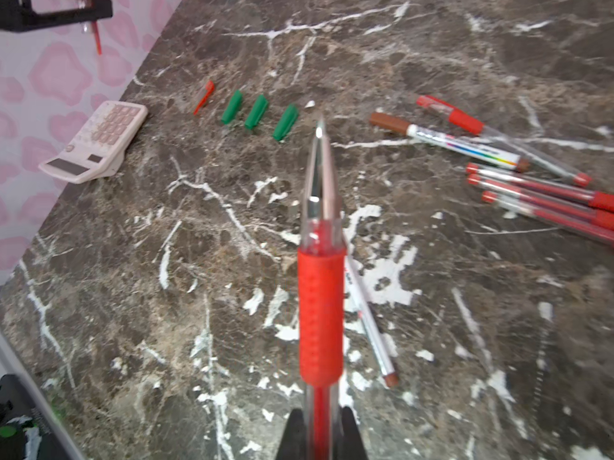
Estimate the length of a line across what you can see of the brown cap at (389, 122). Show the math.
Actual span ≈ 3.9 cm
Opposite edges: (370, 116), (407, 128)
Span in pixels = √((407 − 370)² + (128 − 116)²) = 39 px
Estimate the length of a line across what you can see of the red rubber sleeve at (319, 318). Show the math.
Actual span ≈ 1.2 cm
Opposite edges: (299, 318), (343, 318)
Span in pixels = 343 − 299 = 44 px
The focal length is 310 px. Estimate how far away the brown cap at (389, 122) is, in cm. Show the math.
Depth = focal length × actual span / span in pixels = 310 × 3.9 / 39 = 31.0 cm
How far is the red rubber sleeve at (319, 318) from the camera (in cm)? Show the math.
Depth = focal length × actual span / span in pixels = 310 × 1.2 / 44 = 8.5 cm
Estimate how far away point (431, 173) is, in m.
0.28
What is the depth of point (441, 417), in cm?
21.6
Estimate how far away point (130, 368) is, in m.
0.33
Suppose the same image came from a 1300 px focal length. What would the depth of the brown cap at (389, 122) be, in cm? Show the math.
Depth = focal length × actual span / span in pixels = 1300 × 3.9 / 39 = 130.0 cm
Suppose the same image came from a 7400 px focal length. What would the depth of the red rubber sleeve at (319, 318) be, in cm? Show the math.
Depth = focal length × actual span / span in pixels = 7400 × 1.2 / 44 = 201.8 cm
